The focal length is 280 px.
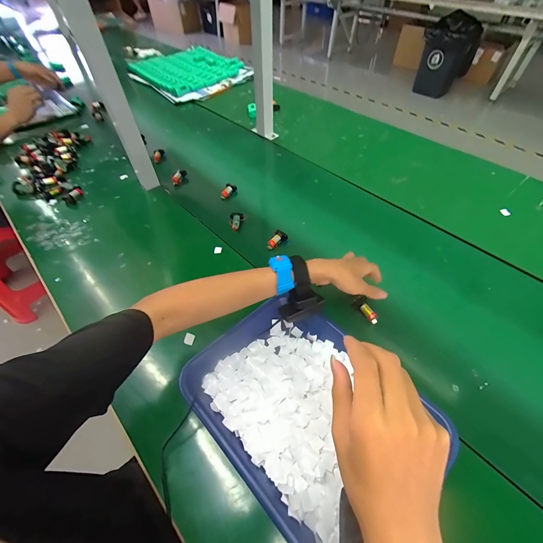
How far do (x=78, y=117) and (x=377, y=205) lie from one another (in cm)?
108.4

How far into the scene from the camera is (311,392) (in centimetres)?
42.5

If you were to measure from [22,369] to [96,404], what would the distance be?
0.095 metres

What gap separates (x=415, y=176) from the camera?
79.3 cm

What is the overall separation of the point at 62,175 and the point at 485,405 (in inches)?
42.91

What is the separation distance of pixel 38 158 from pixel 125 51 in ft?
4.444

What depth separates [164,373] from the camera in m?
0.466

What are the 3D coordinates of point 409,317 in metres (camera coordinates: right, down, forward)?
(0.261, 0.087, 0.526)

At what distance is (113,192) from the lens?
770 mm

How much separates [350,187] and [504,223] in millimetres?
385

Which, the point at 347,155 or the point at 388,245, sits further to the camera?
the point at 347,155

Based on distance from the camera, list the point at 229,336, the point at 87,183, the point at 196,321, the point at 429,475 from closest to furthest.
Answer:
the point at 429,475, the point at 196,321, the point at 229,336, the point at 87,183

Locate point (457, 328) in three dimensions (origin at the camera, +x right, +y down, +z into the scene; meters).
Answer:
(0.337, 0.102, 0.505)

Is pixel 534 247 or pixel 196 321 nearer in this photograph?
pixel 196 321

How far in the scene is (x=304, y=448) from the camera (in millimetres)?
375

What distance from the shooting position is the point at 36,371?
28.1 centimetres

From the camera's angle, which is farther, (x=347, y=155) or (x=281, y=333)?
(x=347, y=155)

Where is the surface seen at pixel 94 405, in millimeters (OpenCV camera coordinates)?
(-212, 160, 333)

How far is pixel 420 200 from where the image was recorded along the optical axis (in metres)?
0.749

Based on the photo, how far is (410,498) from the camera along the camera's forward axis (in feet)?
0.617

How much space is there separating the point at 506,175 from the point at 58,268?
1.140m

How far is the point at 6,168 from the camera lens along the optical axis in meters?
0.834

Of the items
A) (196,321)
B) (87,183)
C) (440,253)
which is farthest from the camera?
(87,183)
